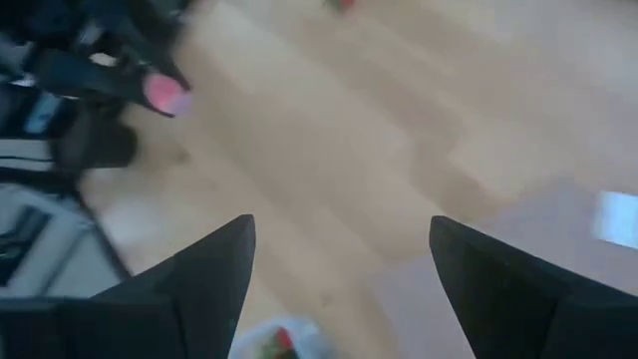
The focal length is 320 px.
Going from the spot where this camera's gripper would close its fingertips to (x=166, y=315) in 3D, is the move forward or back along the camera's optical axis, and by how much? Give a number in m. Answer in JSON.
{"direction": "back", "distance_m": 0.055}

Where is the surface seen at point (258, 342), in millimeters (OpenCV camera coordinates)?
(-73, 199, 391)

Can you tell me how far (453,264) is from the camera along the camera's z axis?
9.2 cm

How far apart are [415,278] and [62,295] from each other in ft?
2.22

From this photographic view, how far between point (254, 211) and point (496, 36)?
387 mm

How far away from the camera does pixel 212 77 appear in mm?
552

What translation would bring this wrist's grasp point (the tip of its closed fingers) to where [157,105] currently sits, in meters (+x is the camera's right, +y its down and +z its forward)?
(-0.121, -0.069, 0.111)

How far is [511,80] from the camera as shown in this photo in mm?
362

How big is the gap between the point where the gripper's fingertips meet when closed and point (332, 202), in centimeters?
32.1

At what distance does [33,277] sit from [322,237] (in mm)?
667

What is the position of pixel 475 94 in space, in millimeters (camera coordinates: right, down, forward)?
(183, -99, 376)

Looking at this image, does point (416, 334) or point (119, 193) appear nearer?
point (416, 334)

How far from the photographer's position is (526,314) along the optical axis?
64 millimetres

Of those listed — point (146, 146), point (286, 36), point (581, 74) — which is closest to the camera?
point (581, 74)

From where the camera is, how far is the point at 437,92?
1.293 ft

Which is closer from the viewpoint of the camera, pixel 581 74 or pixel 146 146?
pixel 581 74

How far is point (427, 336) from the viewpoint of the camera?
344 millimetres

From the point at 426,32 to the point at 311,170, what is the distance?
0.23 metres

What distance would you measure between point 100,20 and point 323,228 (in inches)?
12.39

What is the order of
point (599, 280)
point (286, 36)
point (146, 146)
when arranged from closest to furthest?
1. point (599, 280)
2. point (286, 36)
3. point (146, 146)

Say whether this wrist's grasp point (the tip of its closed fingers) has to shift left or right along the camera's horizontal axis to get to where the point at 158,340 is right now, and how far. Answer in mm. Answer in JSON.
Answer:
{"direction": "left", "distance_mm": 37}

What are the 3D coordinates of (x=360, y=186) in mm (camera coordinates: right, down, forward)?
(54, 10, 417)

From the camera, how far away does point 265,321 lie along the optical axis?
444 mm

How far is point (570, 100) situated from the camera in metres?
0.34

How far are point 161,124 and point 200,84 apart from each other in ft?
0.35

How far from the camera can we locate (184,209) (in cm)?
53.4
